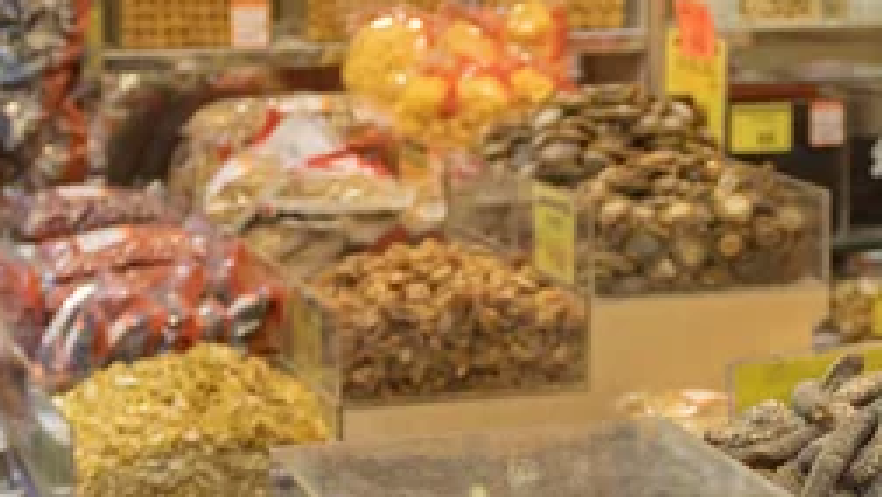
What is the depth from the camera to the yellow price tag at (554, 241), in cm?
386.3
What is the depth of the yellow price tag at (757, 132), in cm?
590.2
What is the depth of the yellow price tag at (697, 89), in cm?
447.5
